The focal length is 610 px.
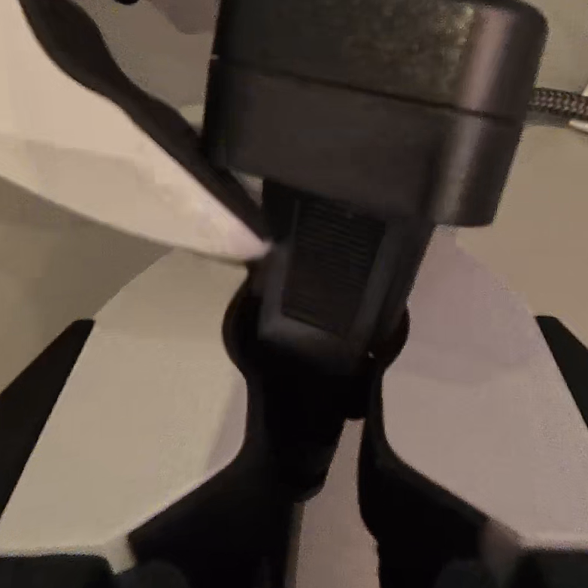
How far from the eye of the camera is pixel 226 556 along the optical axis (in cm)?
7.9

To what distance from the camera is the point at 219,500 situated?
72 mm

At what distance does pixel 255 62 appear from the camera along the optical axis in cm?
6.5

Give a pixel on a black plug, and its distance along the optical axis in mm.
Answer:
(331, 265), 80 mm

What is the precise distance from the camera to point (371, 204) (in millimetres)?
66

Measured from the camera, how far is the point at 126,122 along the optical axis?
2.84 inches

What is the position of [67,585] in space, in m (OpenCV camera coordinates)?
(-0.022, 0.028, 0.064)

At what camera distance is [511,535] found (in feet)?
0.215

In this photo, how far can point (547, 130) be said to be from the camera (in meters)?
0.223

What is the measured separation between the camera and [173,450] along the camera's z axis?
76 mm
